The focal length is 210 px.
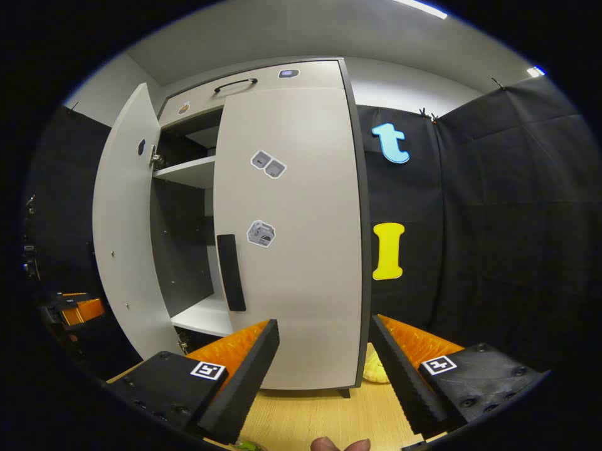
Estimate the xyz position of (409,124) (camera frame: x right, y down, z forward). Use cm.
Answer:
(65.8, -72.2, 97.5)

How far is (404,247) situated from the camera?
3.043 ft

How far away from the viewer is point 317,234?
335mm

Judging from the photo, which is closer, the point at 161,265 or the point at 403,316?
the point at 161,265

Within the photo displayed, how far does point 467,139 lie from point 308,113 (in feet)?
3.149

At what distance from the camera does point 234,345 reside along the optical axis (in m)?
0.100

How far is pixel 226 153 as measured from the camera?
349 mm

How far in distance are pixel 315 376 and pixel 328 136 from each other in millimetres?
586

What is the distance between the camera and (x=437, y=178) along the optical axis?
0.927 m

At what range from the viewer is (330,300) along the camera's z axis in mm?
335

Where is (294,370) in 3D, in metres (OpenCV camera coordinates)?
(-0.025, 0.377, 0.350)

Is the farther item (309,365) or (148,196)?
(148,196)

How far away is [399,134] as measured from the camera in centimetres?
95.6

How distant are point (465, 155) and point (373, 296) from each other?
99.1 cm

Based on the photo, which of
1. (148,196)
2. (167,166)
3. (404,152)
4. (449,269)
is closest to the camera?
(148,196)

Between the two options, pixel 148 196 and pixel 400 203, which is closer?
pixel 148 196

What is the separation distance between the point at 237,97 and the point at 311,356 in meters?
0.667

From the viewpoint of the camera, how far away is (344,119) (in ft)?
1.091

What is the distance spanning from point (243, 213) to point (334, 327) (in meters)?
0.294

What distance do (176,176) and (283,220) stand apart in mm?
371

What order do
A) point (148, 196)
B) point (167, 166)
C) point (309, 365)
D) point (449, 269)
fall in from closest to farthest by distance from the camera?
point (309, 365) < point (148, 196) < point (167, 166) < point (449, 269)

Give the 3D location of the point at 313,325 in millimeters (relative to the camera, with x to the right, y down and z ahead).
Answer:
(20, 215, 339)

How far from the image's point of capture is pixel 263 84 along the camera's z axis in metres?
0.365
